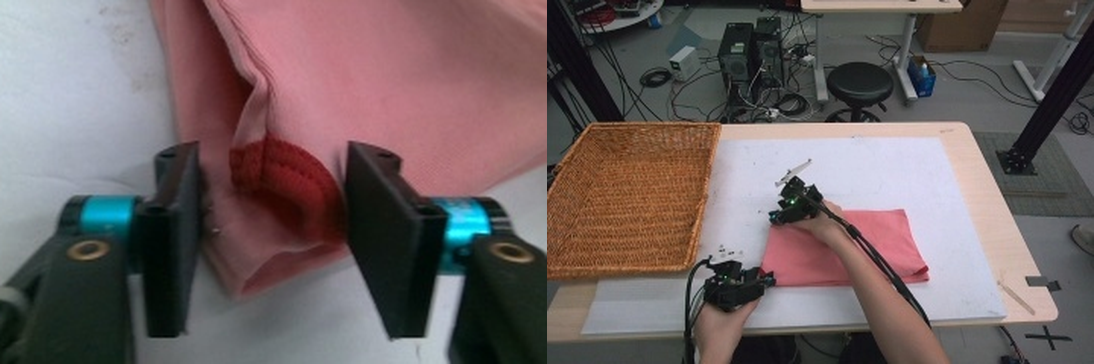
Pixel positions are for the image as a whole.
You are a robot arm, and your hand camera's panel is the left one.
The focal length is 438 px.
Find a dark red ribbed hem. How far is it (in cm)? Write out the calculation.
Location: (286, 183)
Edge pixels: (237, 146), (344, 229)
Size in pixels = √((344 − 237)² + (229 − 146)²) = 135 px
True size ≈ 3.0 cm
Distance = focal length × true size ÷ size in pixels = 438 × 3.0 ÷ 135 = 9.7 cm
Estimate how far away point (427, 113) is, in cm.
14.4
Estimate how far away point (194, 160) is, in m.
0.092
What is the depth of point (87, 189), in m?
0.105
